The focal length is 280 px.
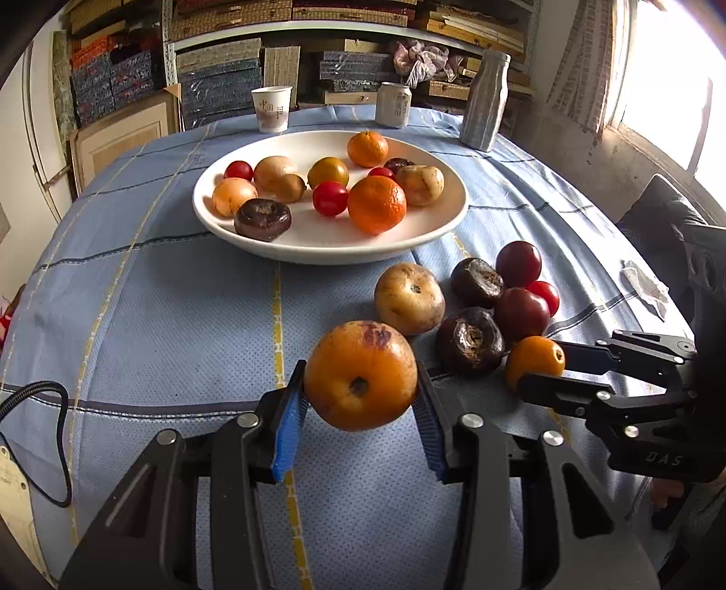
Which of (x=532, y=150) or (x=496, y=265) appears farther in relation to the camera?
(x=532, y=150)

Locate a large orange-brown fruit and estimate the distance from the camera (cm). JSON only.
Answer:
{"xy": [361, 375], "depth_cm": 9.2}

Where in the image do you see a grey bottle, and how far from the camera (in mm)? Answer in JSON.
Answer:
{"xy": [486, 100], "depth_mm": 368}

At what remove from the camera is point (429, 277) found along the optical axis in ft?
0.54

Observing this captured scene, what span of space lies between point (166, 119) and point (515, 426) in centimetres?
141.2

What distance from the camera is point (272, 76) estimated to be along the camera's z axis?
0.92m

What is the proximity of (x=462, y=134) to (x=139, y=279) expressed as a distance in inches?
21.75

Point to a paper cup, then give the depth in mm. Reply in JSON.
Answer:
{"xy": [271, 109], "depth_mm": 374}

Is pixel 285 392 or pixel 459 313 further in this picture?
pixel 459 313

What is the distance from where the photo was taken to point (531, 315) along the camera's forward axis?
0.15 metres

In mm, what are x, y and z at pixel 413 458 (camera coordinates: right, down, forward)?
(27, 79, 121)

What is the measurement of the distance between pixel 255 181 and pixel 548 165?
5.524ft

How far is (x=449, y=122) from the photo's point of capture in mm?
537

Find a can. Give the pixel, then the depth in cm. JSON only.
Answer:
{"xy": [394, 105], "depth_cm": 42.0}

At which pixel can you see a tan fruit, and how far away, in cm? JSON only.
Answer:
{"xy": [409, 297], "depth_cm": 15.4}

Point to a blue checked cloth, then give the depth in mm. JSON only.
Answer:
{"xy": [159, 295], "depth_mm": 173}

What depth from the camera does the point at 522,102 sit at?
1124 millimetres

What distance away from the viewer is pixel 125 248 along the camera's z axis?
203 millimetres

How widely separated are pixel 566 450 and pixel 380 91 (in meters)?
0.56

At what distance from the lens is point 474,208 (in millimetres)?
282

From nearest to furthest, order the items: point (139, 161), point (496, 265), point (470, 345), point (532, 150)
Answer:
point (470, 345), point (496, 265), point (139, 161), point (532, 150)

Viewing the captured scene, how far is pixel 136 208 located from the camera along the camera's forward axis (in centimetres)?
24.7

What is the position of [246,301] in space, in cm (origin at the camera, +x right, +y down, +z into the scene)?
(-7.6, 0.1, 17.8)
